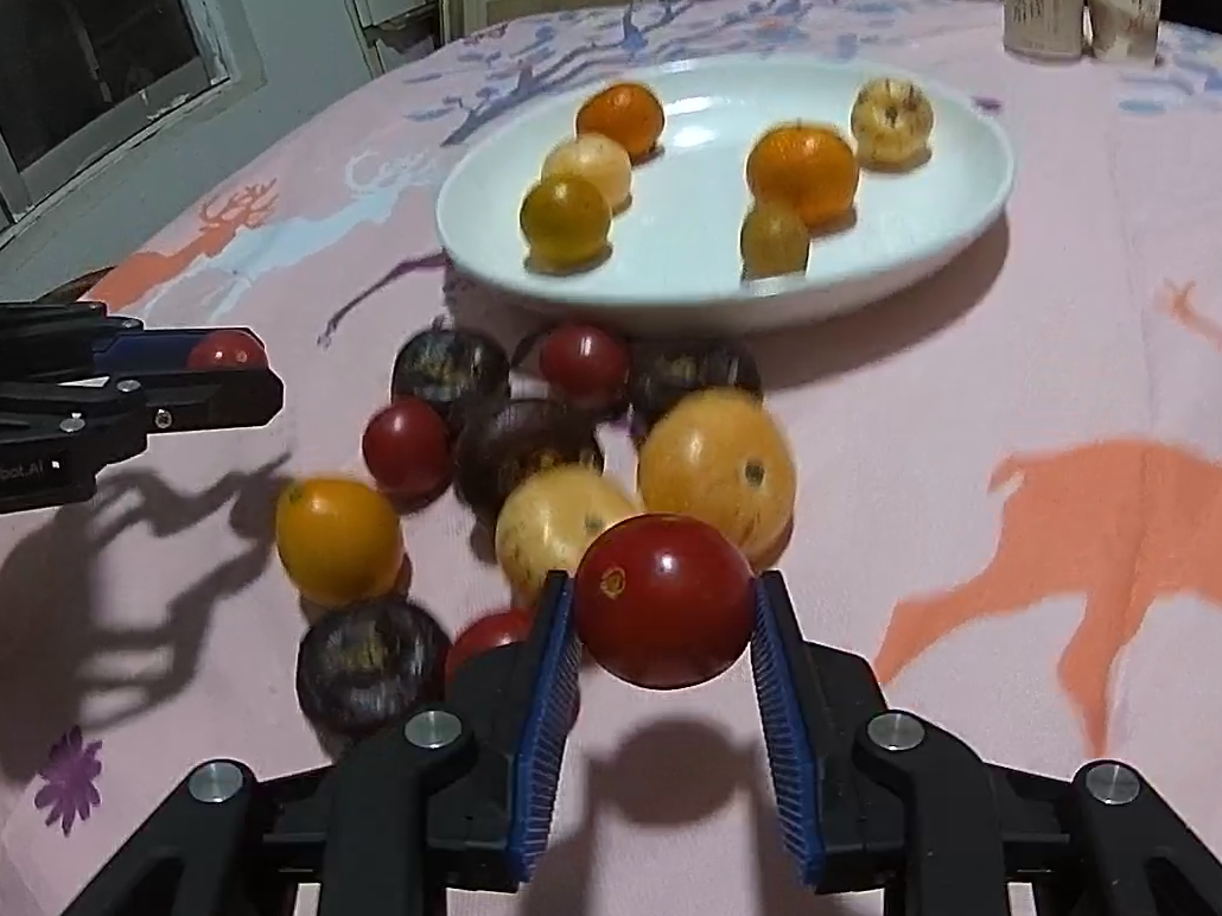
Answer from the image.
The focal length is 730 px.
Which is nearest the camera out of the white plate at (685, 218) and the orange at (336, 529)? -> The orange.
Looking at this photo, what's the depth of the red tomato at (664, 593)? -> 0.107 m.
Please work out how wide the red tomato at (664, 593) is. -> 0.029 m.
